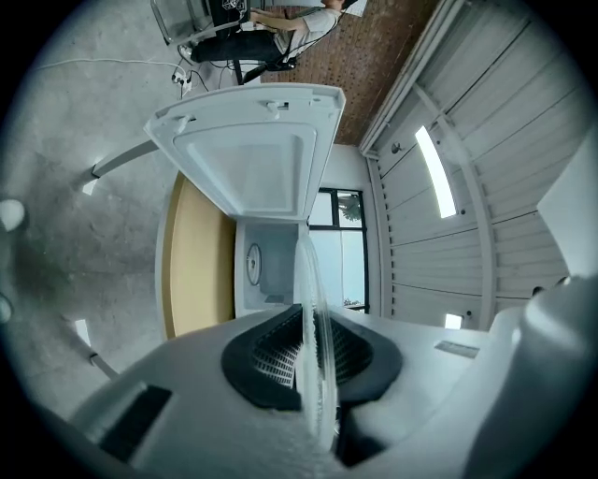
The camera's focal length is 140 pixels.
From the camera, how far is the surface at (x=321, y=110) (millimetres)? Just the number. 120
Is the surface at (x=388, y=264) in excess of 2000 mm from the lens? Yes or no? Yes
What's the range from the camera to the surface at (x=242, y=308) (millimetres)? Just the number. 410
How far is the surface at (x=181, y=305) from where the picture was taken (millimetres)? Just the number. 211
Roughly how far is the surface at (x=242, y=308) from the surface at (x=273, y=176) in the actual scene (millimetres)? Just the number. 402
